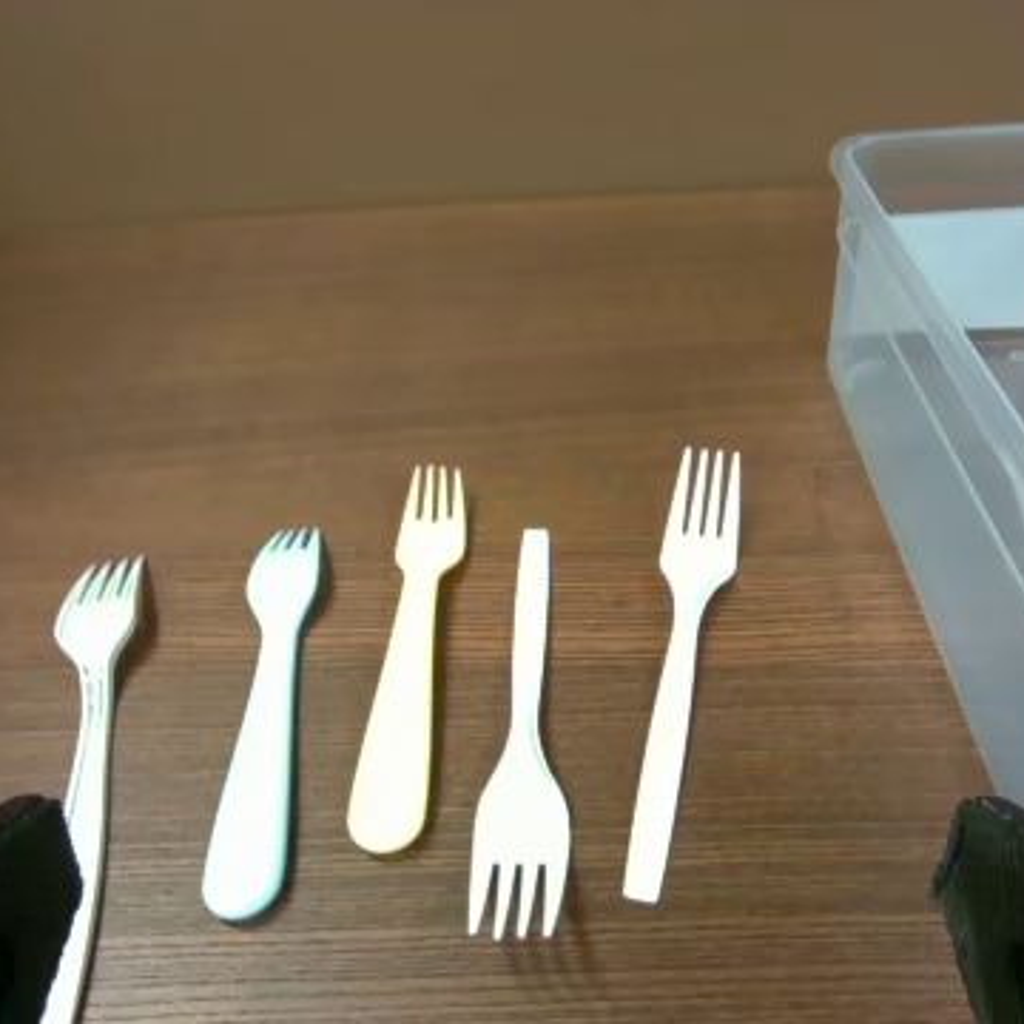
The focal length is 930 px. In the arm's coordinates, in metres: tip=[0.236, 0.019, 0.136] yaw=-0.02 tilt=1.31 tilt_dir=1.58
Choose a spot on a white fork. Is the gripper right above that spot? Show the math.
White fork: at (701, 521)
Spot straight below the gripper: below the image
Offset right in the image ≈ 0.059 m
Offset up in the image ≈ 0.215 m
Image right, in the arm's axes = (cos(yaw), sin(yaw)) = (cos(-0.02), sin(-0.02)) = (1.000, -0.020)
Image up, in the arm's axes = (-sin(yaw), cos(yaw)) = (0.020, 1.000)
Move = offset right · image right + offset up · image up = 0.059 · (1.000, -0.020) + 0.215 · (0.020, 1.000) = (0.063, 0.214) m
Goal = tip + move = (0.236, 0.019) + (0.063, 0.214) = (0.299, 0.233) m
Length of the move = √(0.063² + 0.214²) = 0.223 m
Lined up (within 0.02 m)? 0.223 ≥ 0.02, so no
